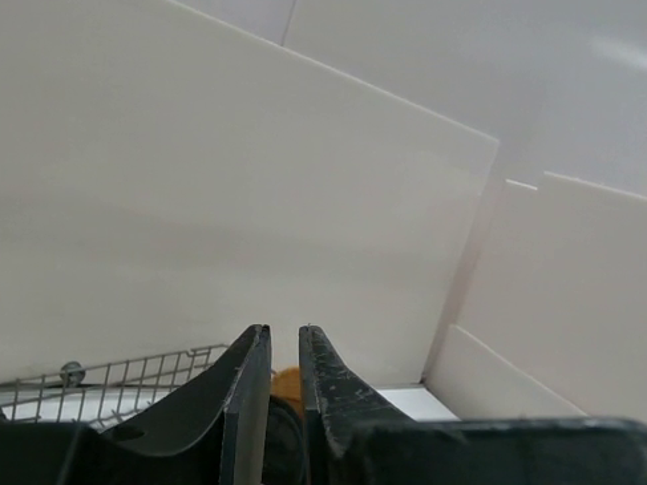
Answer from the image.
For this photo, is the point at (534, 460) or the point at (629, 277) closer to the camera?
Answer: the point at (534, 460)
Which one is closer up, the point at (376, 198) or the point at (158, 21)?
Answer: the point at (158, 21)
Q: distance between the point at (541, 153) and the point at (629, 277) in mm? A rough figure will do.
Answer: 355mm
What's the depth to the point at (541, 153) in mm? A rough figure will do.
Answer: 1112mm
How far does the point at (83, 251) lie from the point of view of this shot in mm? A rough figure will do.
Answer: 700mm
